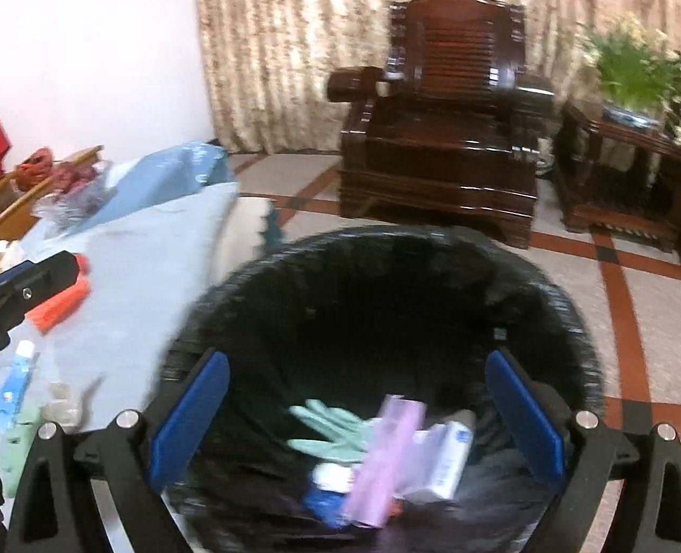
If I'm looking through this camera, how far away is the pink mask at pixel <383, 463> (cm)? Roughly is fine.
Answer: 33 cm
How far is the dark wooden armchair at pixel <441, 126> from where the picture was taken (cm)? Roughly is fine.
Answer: 120 cm
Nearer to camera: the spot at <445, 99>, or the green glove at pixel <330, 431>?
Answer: The green glove at pixel <330, 431>
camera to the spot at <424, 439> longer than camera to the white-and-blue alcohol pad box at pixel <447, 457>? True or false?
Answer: True
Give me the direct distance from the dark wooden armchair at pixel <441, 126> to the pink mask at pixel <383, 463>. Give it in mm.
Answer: 1259 mm
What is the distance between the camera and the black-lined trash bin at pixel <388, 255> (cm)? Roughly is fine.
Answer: 33 cm
